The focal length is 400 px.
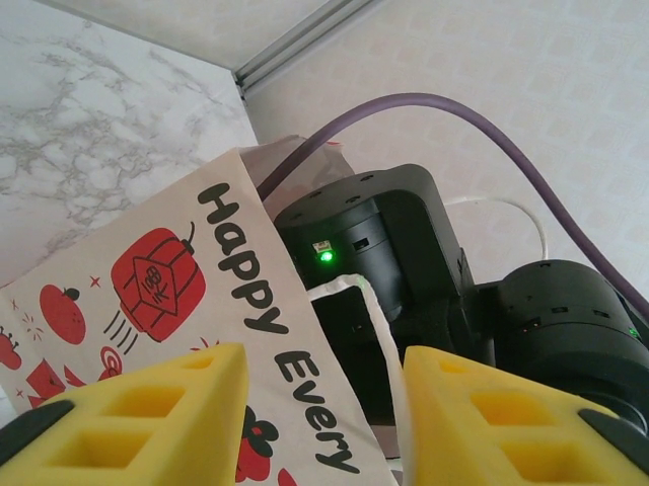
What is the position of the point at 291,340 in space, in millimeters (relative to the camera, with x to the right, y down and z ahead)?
(-13, 41, 164)

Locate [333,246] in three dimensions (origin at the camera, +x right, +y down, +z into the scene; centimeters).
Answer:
(0.4, 0.2, 15.4)

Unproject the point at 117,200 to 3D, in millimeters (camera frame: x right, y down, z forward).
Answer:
(-212, -41, 405)

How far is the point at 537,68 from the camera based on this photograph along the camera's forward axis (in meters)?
0.538

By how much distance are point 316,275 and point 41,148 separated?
33.7 centimetres

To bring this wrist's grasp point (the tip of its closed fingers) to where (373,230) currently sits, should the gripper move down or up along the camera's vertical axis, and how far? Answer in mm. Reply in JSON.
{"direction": "up", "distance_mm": 34}

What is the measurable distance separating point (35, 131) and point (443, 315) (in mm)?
394

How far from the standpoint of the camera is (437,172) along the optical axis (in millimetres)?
617

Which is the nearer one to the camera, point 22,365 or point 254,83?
point 22,365

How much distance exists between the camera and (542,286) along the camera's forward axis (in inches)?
6.89

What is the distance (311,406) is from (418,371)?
0.103 m

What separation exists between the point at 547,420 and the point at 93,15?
0.594 meters

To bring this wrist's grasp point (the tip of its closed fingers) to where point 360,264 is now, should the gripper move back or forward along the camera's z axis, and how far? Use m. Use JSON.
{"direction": "forward", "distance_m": 0.061}

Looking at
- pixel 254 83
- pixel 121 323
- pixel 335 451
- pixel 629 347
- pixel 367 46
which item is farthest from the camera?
pixel 254 83

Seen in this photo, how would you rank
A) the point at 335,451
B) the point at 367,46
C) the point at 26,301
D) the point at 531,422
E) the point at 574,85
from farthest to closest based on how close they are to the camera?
1. the point at 367,46
2. the point at 574,85
3. the point at 26,301
4. the point at 335,451
5. the point at 531,422

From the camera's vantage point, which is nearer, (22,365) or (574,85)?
(22,365)

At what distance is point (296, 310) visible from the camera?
0.160 meters

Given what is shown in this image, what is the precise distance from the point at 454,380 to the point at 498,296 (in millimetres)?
131

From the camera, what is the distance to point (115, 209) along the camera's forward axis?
40.0cm

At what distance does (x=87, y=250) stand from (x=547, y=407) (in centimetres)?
20.8

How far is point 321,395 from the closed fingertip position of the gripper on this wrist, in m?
0.080

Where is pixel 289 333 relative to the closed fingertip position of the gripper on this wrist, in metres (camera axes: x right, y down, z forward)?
(-0.015, 0.008, 0.069)

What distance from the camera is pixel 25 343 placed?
0.251m

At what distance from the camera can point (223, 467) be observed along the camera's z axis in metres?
0.077

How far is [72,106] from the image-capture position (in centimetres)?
39.9

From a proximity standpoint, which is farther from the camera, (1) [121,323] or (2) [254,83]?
(2) [254,83]

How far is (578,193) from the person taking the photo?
53.6cm
